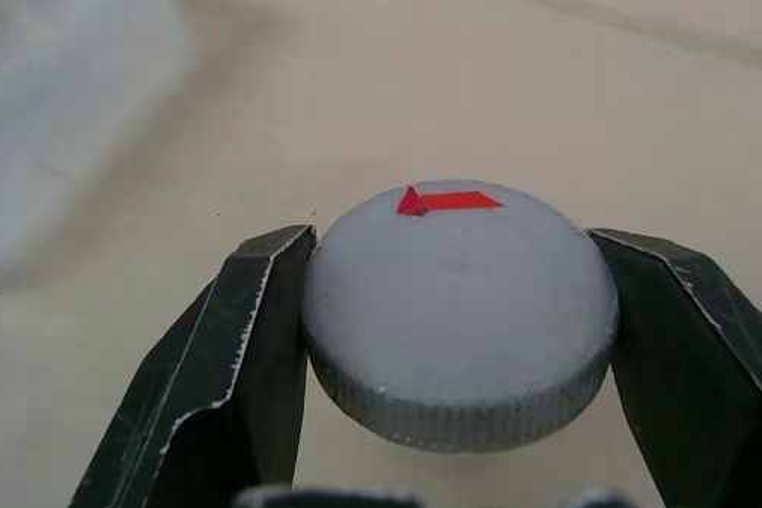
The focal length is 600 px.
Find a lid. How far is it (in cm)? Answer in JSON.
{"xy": [458, 318], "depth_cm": 7.9}
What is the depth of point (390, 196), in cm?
10.2
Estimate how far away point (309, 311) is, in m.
0.08
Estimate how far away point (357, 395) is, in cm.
7.5
